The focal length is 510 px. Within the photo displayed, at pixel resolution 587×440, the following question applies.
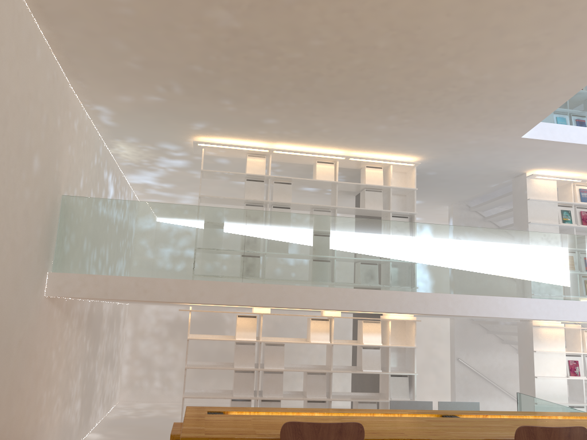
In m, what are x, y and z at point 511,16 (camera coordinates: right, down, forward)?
(1.64, -1.54, 3.83)

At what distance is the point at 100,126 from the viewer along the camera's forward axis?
6.15 m

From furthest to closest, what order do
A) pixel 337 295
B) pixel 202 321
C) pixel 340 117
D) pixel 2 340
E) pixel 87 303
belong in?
pixel 202 321, pixel 87 303, pixel 340 117, pixel 337 295, pixel 2 340

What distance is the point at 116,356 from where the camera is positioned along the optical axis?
8.98 m

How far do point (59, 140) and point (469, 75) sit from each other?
387 cm

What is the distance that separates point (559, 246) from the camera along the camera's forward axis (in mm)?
5838

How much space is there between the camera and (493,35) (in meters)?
4.06

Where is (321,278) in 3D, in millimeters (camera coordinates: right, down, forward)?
(290, 613, 5301)

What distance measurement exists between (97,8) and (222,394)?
4.41 metres

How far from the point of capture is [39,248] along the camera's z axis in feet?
14.7

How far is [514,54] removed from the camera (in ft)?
14.1

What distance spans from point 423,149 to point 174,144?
3223 millimetres

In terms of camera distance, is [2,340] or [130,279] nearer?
[2,340]

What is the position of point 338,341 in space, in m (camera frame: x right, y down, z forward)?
(0.59, 1.58, 6.64)

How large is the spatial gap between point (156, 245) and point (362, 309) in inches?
86.0

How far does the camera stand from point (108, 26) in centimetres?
407

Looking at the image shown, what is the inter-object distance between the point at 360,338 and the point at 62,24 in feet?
15.7

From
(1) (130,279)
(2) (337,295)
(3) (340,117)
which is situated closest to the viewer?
(1) (130,279)

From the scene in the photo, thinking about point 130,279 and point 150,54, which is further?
point 130,279

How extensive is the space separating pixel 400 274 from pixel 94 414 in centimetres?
506

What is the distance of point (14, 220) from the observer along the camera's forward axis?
3870 mm

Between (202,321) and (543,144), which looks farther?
(202,321)

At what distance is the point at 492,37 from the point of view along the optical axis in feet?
13.4
